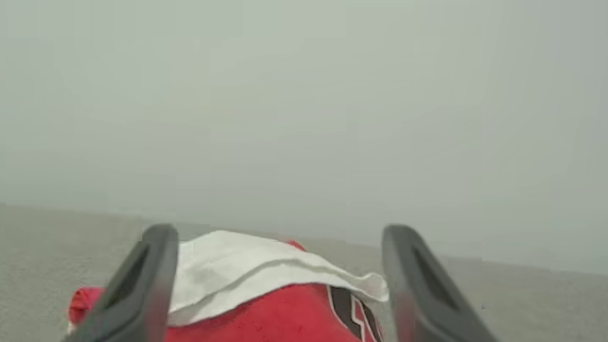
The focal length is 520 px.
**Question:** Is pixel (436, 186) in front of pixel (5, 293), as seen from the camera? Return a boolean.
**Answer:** False

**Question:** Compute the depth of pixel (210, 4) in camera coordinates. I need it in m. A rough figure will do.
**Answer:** Approx. 0.61 meters

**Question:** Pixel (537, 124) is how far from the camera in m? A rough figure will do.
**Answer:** Approx. 0.56 meters

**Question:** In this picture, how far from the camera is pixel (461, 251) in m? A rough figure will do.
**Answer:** Approx. 0.62 meters

